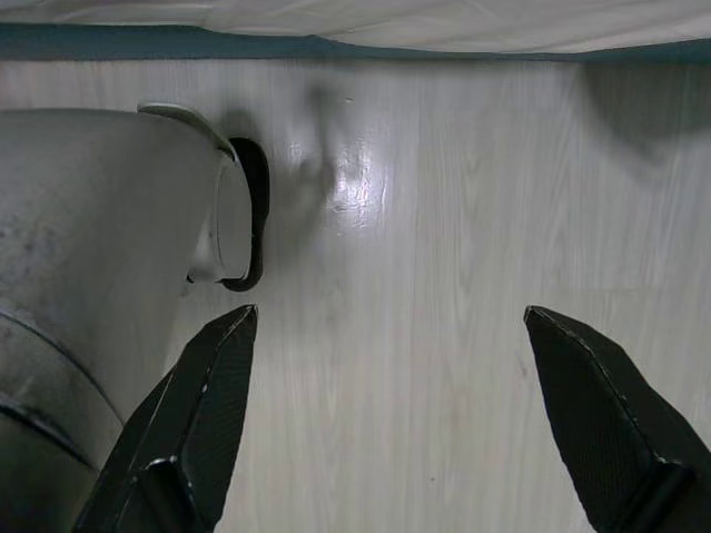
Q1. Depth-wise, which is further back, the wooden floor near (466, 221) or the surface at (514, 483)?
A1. the surface at (514, 483)

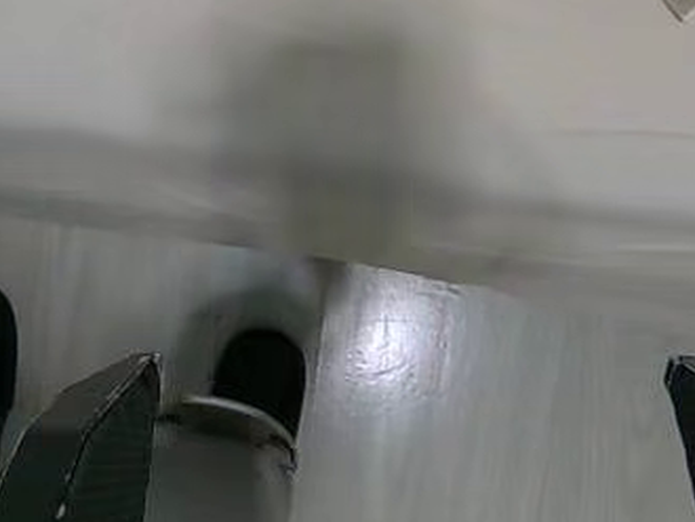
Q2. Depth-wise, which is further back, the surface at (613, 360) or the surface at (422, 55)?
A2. the surface at (613, 360)

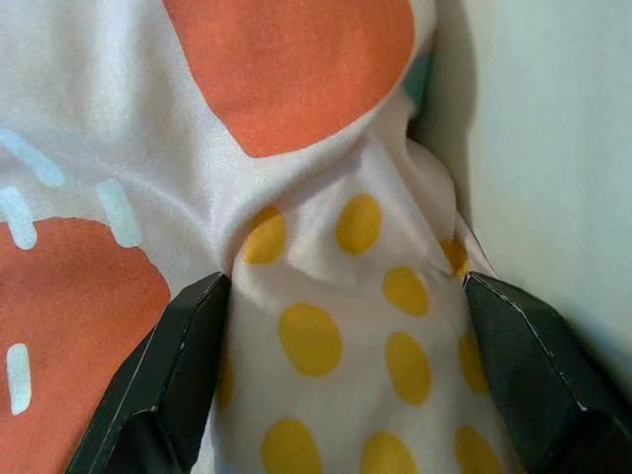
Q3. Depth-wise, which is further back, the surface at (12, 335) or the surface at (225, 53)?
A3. the surface at (12, 335)

